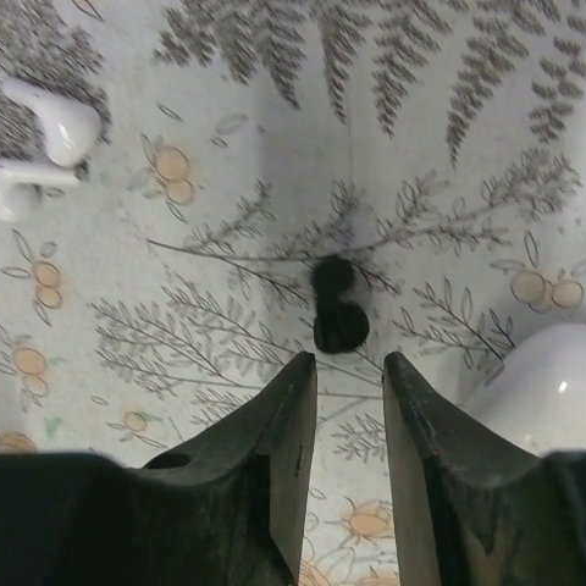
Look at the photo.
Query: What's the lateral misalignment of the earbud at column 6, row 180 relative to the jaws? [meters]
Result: left: 0.096 meters
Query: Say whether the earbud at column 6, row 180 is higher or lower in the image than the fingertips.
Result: higher
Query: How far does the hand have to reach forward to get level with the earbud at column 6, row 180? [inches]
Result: about 1.5 inches
